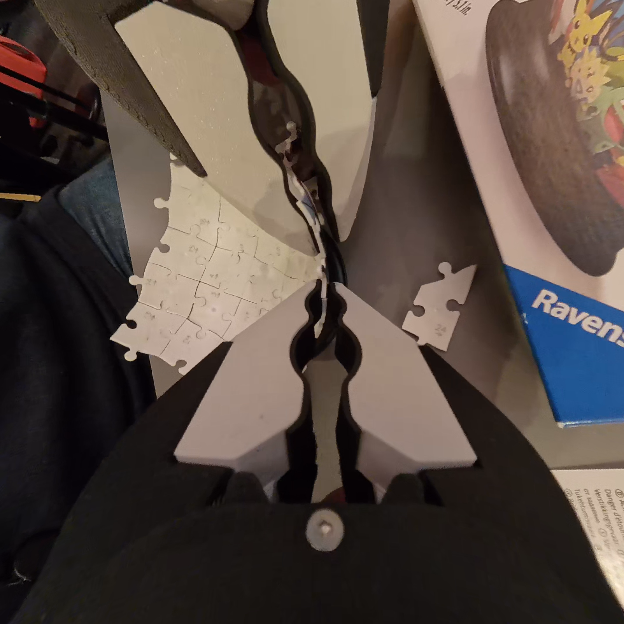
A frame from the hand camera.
[request] depth from camera for pixel (106,97)
A. 11cm B. 31cm C. 19cm D. 51cm
[reply] B
[request] What's the range from the camera to pixel (584,128)?
A. 8cm B. 15cm C. 2cm D. 4cm
[reply] A
[request] Depth reading at pixel (603,162)?
A. 4cm B. 2cm C. 8cm D. 1cm
[reply] C
[request] Estimate the camera's range to pixel (249,467).
A. 6cm B. 3cm
[reply] A
